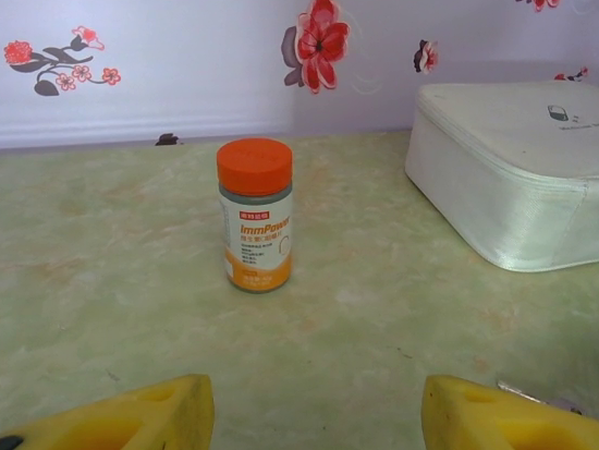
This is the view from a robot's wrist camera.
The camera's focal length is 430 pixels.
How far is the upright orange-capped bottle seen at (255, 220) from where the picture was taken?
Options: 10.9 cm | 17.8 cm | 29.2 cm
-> 29.2 cm
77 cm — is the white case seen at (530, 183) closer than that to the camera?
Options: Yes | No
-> Yes
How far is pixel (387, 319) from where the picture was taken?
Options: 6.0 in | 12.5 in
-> 12.5 in
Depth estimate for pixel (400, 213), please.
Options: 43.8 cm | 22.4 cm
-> 43.8 cm
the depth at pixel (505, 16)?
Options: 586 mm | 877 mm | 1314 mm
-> 586 mm
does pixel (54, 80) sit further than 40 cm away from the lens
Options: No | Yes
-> Yes
